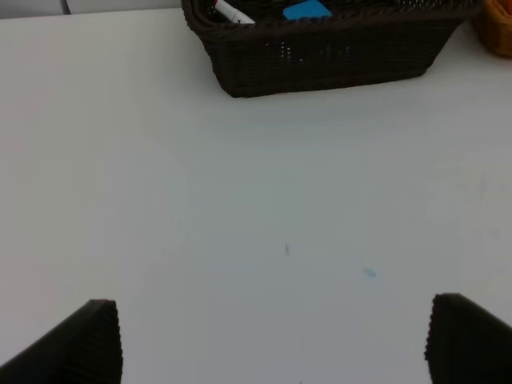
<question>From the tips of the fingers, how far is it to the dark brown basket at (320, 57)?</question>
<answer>~39.2 cm</answer>
